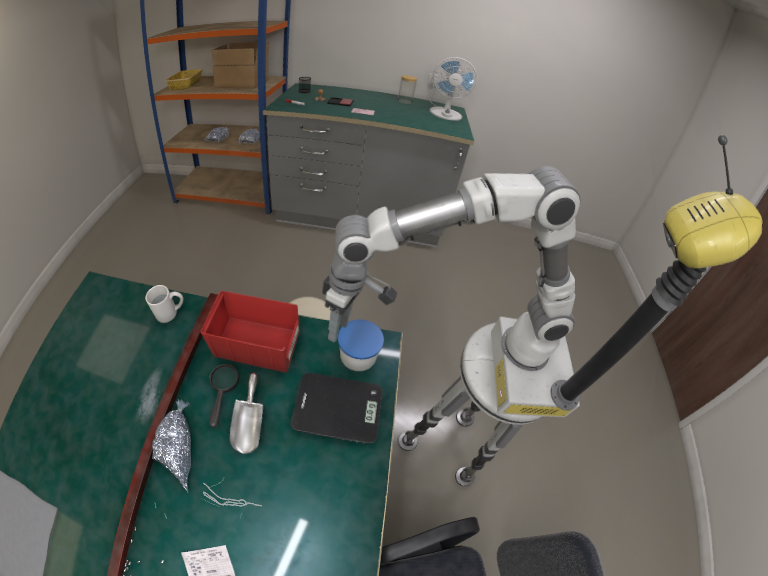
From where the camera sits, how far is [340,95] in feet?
6.730

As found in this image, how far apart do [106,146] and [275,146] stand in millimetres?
1719

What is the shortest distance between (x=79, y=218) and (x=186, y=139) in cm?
111.8

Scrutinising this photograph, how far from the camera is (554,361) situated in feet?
2.907

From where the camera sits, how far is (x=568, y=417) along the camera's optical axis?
1733 mm

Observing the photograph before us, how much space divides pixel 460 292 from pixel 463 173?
99.8cm

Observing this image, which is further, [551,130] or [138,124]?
[138,124]

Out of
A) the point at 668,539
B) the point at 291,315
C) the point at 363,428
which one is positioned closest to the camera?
the point at 363,428

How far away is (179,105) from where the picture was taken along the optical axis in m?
2.297

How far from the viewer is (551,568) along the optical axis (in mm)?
608

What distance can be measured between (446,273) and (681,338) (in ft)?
6.120

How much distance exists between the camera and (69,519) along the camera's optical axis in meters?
0.504

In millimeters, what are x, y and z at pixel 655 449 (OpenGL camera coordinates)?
(1721, -1024, -1601)

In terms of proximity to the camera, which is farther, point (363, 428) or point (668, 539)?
point (668, 539)

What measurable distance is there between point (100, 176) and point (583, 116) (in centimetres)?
387.0

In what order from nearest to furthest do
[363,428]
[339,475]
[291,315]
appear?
[339,475]
[363,428]
[291,315]

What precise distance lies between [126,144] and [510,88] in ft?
10.592

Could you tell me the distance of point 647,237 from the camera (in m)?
2.445

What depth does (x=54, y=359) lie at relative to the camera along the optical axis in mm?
780

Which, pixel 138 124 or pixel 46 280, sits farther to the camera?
pixel 138 124

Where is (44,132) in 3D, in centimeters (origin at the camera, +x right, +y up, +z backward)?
(-234.1, 107.2, -144.5)

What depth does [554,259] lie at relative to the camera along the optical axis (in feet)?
2.034

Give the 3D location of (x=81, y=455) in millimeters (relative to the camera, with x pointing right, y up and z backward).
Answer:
(-823, -456, -629)
